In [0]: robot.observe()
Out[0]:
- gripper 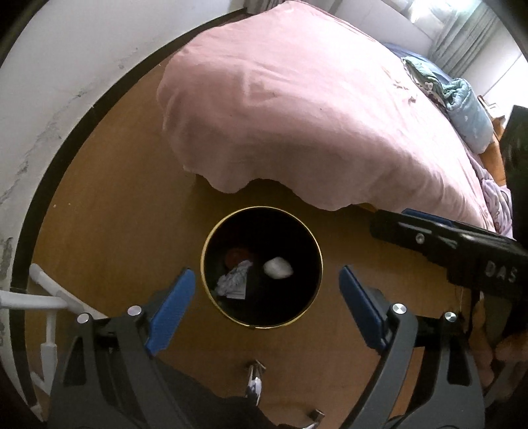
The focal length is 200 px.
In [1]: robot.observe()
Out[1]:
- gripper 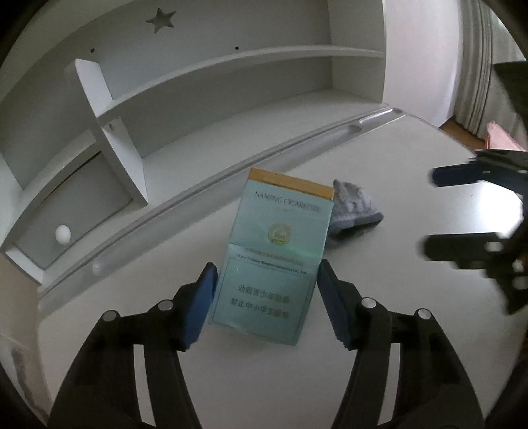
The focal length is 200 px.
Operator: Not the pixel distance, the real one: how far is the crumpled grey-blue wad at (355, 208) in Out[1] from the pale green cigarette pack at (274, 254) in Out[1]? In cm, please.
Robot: 7.8 cm
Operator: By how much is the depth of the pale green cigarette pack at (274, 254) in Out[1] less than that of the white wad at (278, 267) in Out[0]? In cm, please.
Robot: 40.8 cm
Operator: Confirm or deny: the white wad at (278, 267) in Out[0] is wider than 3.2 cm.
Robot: yes
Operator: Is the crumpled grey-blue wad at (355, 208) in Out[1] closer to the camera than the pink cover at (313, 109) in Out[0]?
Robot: yes
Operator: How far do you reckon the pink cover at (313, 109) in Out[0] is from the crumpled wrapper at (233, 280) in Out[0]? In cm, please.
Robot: 41.7 cm
